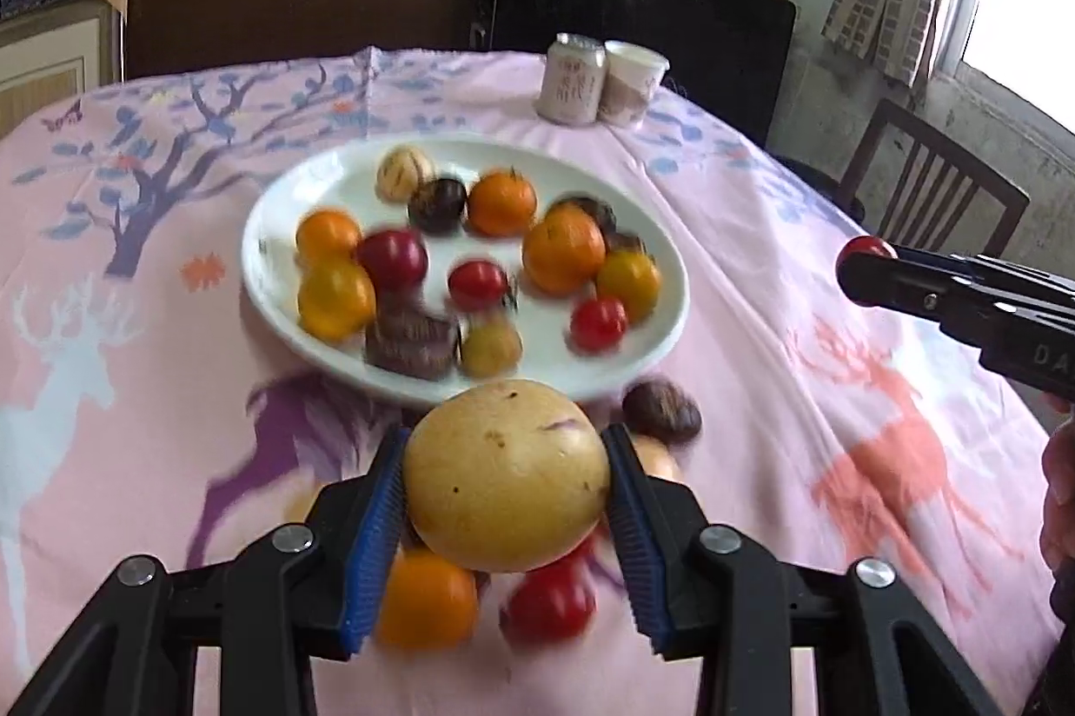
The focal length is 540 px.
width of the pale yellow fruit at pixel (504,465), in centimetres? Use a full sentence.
The breadth of the pale yellow fruit at pixel (504,465) is about 4.1 cm.
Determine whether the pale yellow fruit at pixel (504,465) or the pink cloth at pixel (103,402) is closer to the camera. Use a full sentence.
Comparing the pale yellow fruit at pixel (504,465) with the pink cloth at pixel (103,402), the nearer to the camera is the pale yellow fruit.
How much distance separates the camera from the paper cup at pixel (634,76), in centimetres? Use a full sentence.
The range from the camera to the paper cup at pixel (634,76) is 52.4 cm.
